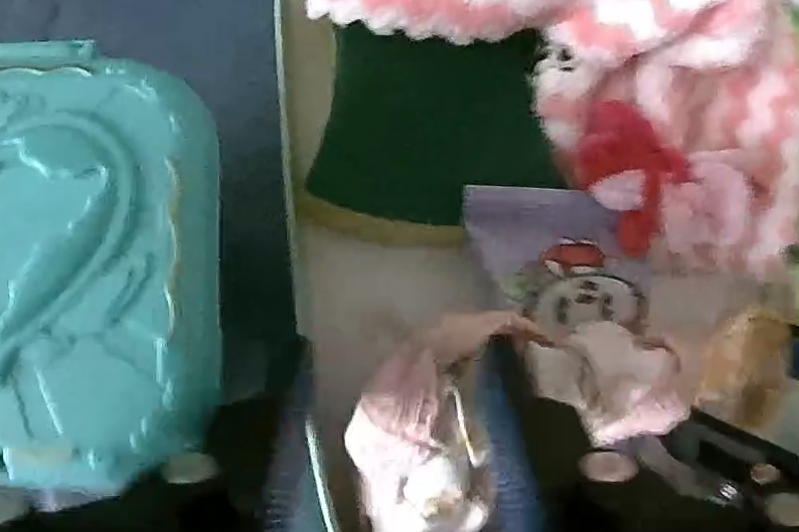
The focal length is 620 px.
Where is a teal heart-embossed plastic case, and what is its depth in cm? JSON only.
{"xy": [32, 270], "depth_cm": 9.1}
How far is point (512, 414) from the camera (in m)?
0.099
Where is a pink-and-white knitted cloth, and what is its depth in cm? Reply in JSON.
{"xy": [676, 68], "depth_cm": 16.6}
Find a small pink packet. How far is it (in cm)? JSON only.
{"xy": [425, 440], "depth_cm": 12.5}
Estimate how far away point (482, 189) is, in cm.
16.3
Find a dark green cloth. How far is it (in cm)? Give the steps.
Pixel: (435, 129)
Opposite edges: (326, 123), (542, 132)
Size in the image = sqrt((542 - 326)**2 + (132 - 123)**2) = 216 px
Actual size ~ 6.2 cm
Distance from the camera = focal length * actual size / size in the image = 620 * 6.2 / 216 = 17.8 cm
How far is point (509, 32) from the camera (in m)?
0.165
